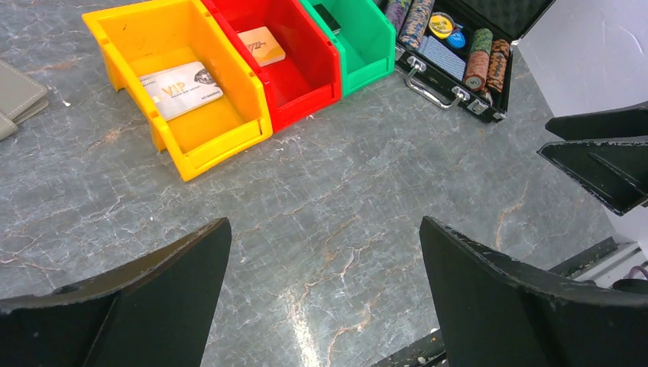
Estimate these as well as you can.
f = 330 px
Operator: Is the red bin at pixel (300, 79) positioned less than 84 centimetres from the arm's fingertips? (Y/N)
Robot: Y
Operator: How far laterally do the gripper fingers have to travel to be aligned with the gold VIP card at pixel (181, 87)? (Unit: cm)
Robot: 17.6 centimetres to the left
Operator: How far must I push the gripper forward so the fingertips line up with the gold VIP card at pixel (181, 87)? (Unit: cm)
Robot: 26.4 centimetres
